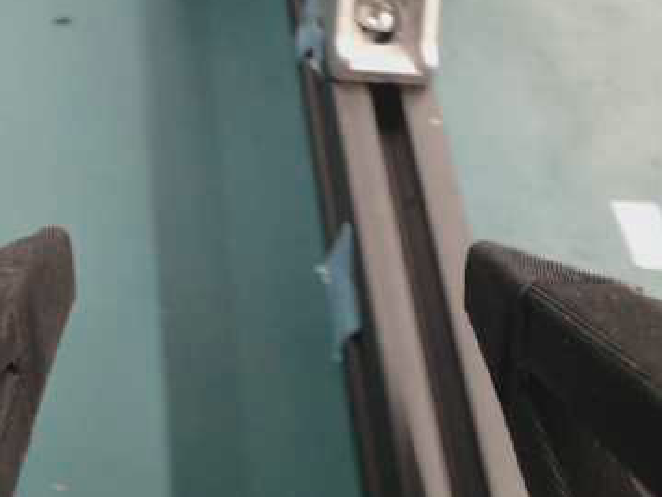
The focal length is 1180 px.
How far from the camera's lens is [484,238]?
0.247 metres

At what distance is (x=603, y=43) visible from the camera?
29.6cm

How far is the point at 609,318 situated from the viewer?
0.409 feet

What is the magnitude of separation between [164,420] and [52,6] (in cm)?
10.5

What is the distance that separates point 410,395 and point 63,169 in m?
0.092

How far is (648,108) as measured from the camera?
285 mm

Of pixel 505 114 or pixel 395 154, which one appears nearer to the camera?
pixel 395 154

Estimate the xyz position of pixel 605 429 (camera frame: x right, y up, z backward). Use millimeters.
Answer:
(26, -17, -116)

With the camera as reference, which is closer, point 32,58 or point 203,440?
point 203,440

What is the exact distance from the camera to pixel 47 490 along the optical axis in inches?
7.46

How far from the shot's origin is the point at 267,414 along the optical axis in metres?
0.208

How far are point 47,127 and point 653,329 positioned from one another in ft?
0.492

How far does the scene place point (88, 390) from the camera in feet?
0.664

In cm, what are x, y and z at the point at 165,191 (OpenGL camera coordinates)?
(-3.3, 1.1, -23.3)

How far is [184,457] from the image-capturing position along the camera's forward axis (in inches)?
7.85

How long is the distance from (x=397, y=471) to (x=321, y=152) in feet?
0.222

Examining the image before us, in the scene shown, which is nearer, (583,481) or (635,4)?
(583,481)

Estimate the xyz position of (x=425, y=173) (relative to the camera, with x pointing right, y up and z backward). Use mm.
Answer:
(16, 13, -202)

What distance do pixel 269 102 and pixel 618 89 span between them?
0.087 meters

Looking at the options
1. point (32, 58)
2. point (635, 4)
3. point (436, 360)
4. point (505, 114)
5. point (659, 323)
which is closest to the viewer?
point (659, 323)

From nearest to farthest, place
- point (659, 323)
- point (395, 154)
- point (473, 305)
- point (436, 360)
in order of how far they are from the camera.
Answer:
point (659, 323)
point (473, 305)
point (436, 360)
point (395, 154)

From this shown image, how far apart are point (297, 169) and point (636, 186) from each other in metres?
0.078

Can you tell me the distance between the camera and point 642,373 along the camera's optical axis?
10.8cm
